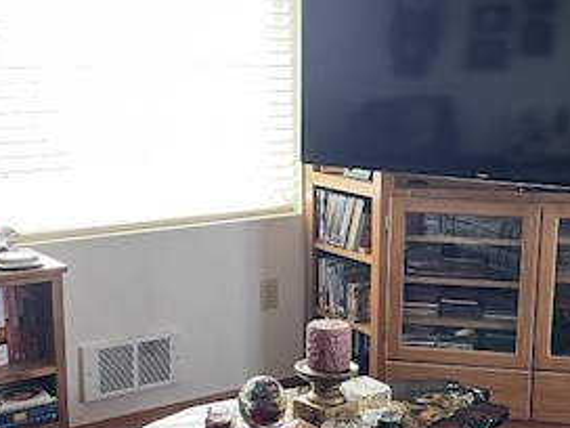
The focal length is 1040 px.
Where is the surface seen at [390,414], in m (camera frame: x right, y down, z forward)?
(0.24, 0.46, 2.34)

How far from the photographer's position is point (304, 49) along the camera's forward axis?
364 cm

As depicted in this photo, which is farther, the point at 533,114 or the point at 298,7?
the point at 298,7

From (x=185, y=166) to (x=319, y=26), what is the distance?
68 centimetres

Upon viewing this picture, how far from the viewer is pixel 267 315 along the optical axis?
3.93m

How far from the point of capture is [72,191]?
349 cm

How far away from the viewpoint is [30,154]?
133 inches

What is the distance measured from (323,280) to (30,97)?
4.14 ft

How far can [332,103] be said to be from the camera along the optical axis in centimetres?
362

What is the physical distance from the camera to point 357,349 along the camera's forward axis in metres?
3.86

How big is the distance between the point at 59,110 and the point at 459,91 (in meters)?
1.30

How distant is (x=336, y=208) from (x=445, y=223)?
46 cm

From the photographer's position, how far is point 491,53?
10.9 ft

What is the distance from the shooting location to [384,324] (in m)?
3.58

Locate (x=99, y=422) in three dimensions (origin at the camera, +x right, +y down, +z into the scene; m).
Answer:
(-0.63, 0.71, 3.53)

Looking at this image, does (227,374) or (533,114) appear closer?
(533,114)

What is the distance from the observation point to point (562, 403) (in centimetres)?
343

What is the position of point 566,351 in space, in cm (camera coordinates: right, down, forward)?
(95, 46, 344)

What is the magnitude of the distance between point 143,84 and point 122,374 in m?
0.99

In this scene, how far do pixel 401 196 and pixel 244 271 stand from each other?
2.28 ft
